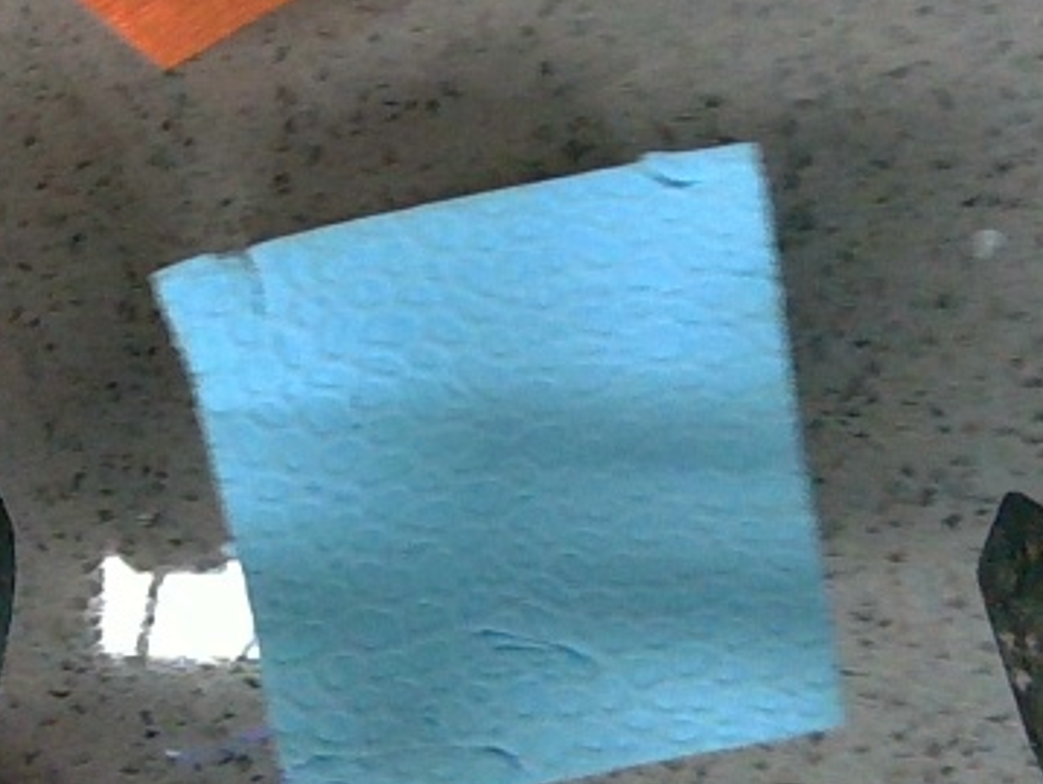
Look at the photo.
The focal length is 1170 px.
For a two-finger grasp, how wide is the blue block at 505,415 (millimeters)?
55 mm
